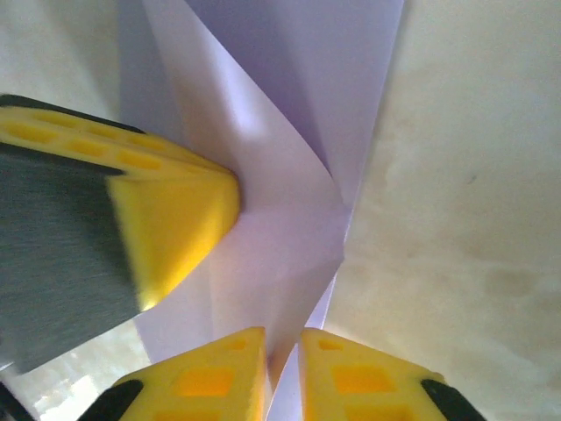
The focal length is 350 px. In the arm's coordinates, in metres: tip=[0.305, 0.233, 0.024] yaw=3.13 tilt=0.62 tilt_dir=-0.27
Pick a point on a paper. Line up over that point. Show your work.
Paper: pixel (280, 228)
Where the gripper would land: (309, 318)
Offset right in the image ≈ -0.009 m
Offset up in the image ≈ 0.028 m
Image right, in the arm's axes = (cos(yaw), sin(yaw)) = (cos(3.13), sin(3.13)) = (-1.000, 0.012)
Image up, in the arm's axes = (-sin(yaw), cos(yaw)) = (-0.012, -1.000)
Move = offset right · image right + offset up · image up = -0.009 · (-1.000, 0.012) + 0.028 · (-0.012, -1.000) = (0.009, -0.028) m
Target = tip + move = (0.305, 0.233) + (0.009, -0.028) = (0.314, 0.205) m
Distance to move = √(0.009² + (-0.028)²) = 0.029 m
Lined up before the move (within 0.02 m)? 0.029 ≥ 0.02, so no
